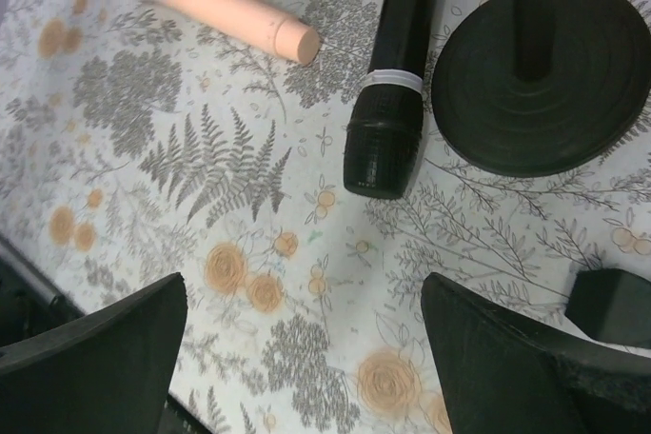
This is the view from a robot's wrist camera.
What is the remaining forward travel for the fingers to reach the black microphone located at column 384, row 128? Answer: 4.4 in
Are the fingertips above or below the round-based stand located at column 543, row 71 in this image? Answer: below
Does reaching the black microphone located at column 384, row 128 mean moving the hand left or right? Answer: right
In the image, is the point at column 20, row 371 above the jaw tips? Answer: no
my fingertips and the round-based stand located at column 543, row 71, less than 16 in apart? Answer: yes
